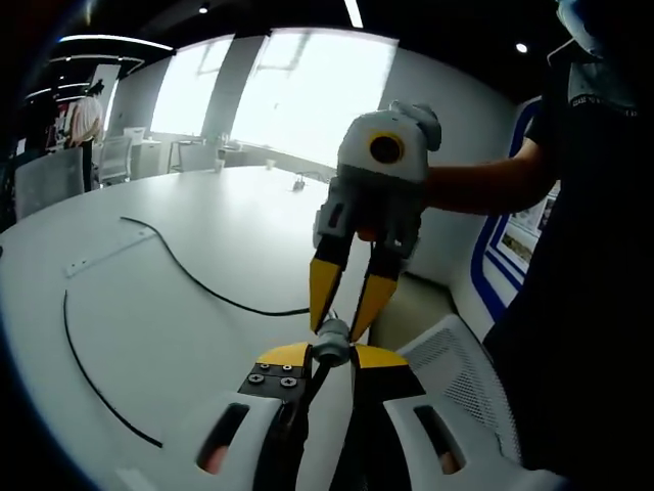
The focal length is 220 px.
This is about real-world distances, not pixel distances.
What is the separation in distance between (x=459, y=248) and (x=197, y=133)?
13.501 feet

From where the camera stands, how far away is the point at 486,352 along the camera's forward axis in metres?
0.184

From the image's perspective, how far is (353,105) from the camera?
82.77 inches

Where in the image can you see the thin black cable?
(321,376)

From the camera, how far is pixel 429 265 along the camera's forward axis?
238.7 centimetres

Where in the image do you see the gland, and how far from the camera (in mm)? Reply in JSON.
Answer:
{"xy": [332, 343], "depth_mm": 109}

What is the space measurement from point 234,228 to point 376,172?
0.560 m

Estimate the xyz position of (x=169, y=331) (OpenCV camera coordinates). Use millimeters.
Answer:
(-247, 129, 246)

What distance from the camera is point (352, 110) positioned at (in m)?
2.127

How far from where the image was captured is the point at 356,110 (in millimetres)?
2117

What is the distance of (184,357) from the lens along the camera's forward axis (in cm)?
22.4

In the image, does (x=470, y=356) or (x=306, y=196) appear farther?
(x=306, y=196)

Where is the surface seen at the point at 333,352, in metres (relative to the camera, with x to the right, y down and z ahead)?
(0.002, 0.055, 0.105)

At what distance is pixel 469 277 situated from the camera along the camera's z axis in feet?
6.264

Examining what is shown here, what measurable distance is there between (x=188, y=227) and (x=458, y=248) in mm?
2514

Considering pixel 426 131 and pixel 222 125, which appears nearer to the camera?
pixel 426 131

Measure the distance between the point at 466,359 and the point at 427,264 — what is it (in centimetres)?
241.1

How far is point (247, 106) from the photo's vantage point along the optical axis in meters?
2.411

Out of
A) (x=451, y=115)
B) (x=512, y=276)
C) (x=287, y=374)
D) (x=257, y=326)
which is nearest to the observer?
(x=287, y=374)
